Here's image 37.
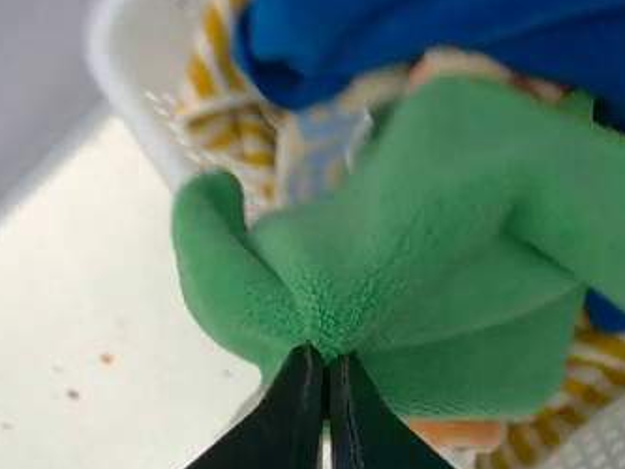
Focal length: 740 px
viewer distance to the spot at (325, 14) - 30 cm
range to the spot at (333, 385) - 12 cm
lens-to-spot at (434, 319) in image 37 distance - 15 cm
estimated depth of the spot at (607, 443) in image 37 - 33 cm
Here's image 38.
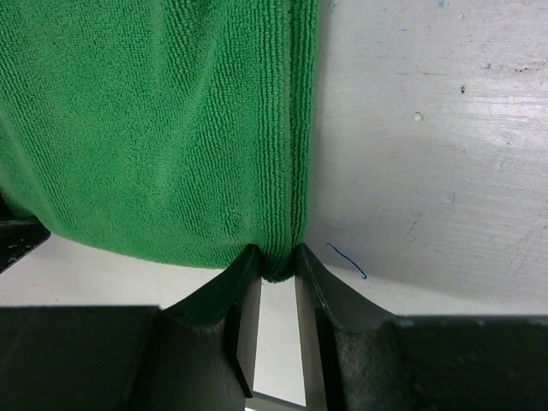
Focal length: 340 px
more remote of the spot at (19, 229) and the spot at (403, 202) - The spot at (19, 229)
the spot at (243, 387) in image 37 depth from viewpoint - 45 cm
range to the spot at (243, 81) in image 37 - 36 cm
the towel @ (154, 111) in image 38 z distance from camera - 13 cm
